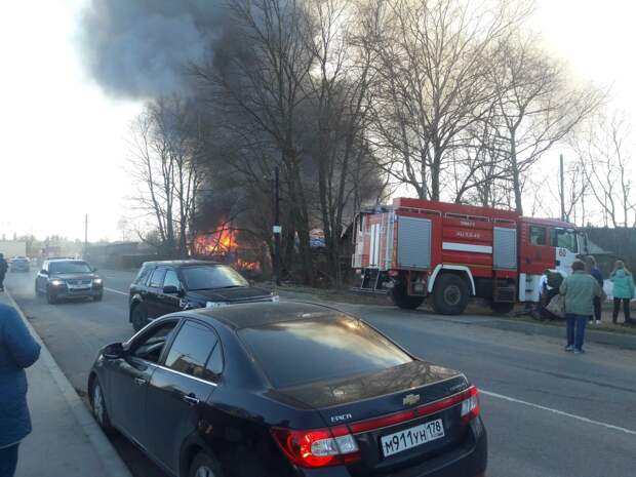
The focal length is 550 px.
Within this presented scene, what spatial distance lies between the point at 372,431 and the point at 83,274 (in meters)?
18.6

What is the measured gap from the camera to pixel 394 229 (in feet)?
46.6

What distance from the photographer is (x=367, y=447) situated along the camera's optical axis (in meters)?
2.77

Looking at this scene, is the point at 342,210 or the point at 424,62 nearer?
the point at 424,62

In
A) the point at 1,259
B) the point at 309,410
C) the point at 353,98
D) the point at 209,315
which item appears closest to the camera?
the point at 309,410

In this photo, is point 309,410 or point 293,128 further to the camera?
point 293,128

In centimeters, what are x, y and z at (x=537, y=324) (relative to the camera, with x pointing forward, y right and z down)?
(1210, 485, 191)

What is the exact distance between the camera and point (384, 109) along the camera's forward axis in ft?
75.4

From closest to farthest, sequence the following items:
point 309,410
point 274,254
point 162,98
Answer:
1. point 309,410
2. point 274,254
3. point 162,98

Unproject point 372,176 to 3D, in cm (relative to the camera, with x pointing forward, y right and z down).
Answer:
(2667, 268, -301)

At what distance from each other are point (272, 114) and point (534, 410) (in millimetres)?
25101

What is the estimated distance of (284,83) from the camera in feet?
96.9

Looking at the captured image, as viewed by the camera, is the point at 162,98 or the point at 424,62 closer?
the point at 424,62

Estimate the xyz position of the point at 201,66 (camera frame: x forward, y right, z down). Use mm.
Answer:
(29172, -6220, -9207)

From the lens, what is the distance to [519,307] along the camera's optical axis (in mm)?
18094

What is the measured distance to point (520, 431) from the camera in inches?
205

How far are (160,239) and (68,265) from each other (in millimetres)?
33196

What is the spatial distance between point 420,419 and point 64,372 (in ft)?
22.2

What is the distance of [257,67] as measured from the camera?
2894 centimetres

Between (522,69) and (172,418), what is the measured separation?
70.8 ft

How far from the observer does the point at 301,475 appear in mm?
2645

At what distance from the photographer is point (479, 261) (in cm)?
1504

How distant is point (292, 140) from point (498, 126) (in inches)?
437
